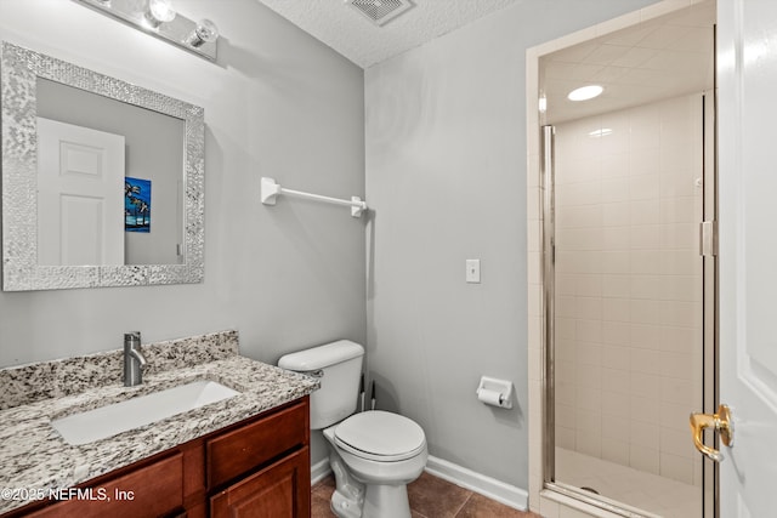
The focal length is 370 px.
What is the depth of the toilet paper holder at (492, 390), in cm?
180.2
